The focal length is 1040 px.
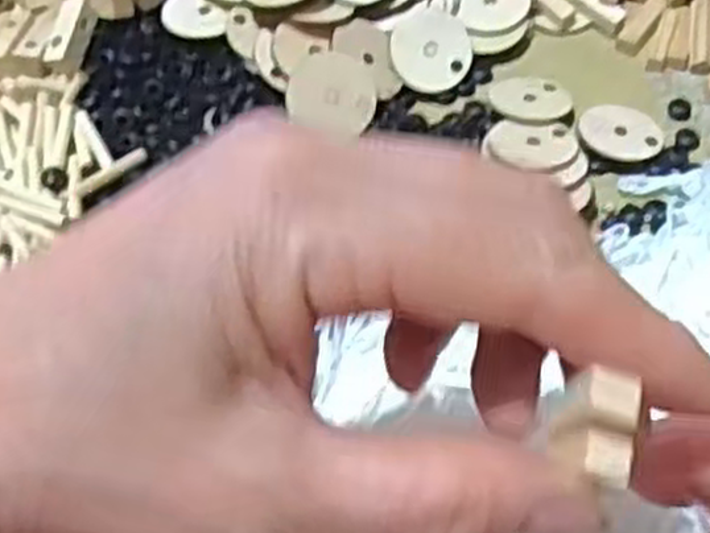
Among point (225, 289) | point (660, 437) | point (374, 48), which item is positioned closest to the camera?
point (225, 289)

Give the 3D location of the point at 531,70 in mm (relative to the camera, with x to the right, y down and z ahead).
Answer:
(75, -84, 442)

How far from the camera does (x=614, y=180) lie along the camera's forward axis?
0.402 meters

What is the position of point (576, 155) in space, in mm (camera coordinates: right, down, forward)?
(86, -43, 401)

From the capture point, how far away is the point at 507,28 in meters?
0.439

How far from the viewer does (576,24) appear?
45.1cm

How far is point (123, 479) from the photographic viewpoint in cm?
16.0

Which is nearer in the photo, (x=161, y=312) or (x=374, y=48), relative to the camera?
(x=161, y=312)

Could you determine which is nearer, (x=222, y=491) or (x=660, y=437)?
(x=222, y=491)

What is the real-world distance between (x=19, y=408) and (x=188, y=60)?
0.302m

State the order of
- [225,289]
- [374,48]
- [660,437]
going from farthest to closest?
[374,48]
[660,437]
[225,289]

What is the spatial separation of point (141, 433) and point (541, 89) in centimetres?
30.5

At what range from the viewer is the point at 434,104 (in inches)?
16.99

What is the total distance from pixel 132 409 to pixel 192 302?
0.019m

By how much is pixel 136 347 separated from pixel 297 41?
0.905 feet

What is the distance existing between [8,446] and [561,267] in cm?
9.0

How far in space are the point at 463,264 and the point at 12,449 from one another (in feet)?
0.245

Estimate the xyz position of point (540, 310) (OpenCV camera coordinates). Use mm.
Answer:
(30, 7, 166)

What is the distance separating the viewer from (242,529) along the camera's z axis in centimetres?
16.4

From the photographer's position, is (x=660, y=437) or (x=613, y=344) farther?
(x=660, y=437)

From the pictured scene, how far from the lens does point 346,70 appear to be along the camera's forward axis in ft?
1.351

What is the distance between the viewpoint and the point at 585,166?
394mm

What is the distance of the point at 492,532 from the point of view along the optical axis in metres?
0.172
